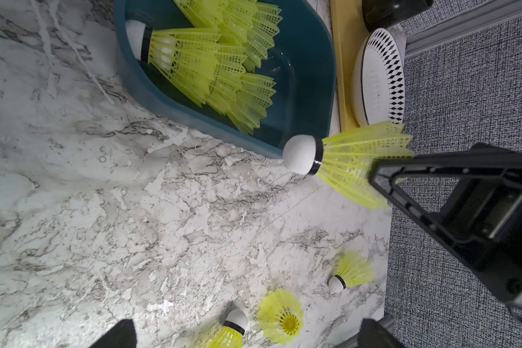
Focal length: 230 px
> so is the neon yellow shuttlecock seen at [281, 310] left of the tool tip or what
(A) No
(B) Yes
(A)
> how far to strafe and how far to raise or lower to aim at the glossy rounded teal storage box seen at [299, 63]
(A) 3.0 inches to the right / 3.9 inches up
(B) 3.0 inches to the left / 3.9 inches down
(C) 3.0 inches to the left / 3.9 inches up
(D) 3.0 inches to the right / 3.9 inches down
(A)
> Need the left-right offset of the stray shuttlecock seen at [182, 51] wrt the fingertips.
(A) 2.0 inches to the right
(B) 2.0 inches to the left
(B)
> How far to go forward till I'm level with the neon yellow shuttlecock seen at [281, 310]?
(A) 55.2 inches
(B) 27.0 inches
(C) 6.5 inches
(D) 13.2 inches
(C)
> In gripper-forward terms, how far away is the stray shuttlecock seen at [182, 51] from the tips?
(A) 6.4 inches
(B) 13.3 inches
(C) 27.8 inches
(A)
> Tell me the along-axis distance from the gripper's tips to the glossy rounded teal storage box.
(A) 7.2 inches
(B) 29.9 inches
(C) 18.6 inches
(D) 11.6 inches
(D)
